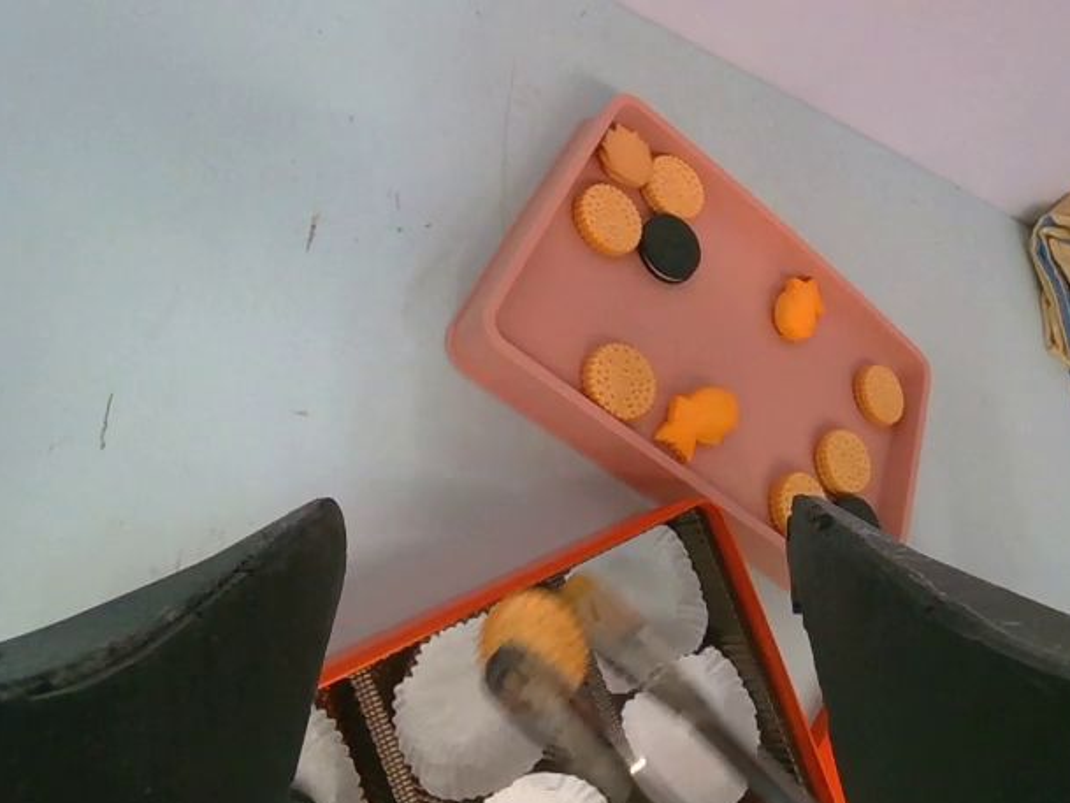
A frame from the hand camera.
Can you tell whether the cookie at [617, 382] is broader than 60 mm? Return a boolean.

false

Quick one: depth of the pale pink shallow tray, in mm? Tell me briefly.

It's about 456 mm away.

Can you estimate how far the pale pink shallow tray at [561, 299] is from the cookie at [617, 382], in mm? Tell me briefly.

My estimate is 61 mm.

